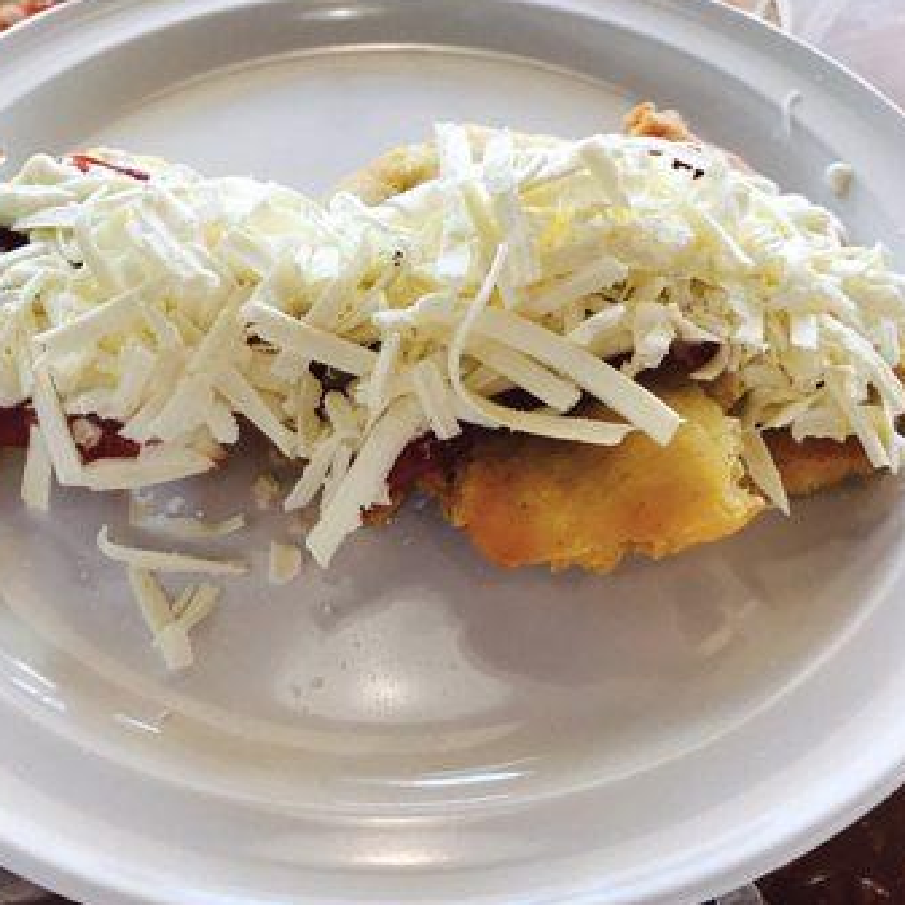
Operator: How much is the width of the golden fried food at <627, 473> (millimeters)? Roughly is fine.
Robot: 108
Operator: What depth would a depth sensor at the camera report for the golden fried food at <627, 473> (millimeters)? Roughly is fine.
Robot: 408
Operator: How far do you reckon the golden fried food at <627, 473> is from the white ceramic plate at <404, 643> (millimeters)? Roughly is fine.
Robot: 62
